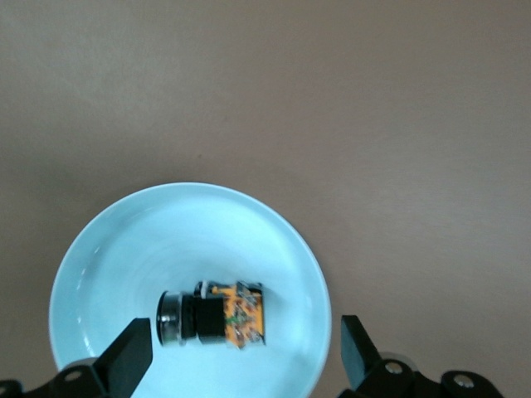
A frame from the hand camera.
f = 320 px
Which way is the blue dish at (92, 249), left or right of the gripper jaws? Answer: left
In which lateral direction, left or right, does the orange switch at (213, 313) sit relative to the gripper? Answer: left
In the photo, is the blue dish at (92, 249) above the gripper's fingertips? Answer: yes
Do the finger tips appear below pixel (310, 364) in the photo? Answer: no
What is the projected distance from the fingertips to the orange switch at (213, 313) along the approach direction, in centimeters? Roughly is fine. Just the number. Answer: 4
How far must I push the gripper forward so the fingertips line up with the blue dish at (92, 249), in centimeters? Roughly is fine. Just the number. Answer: 6
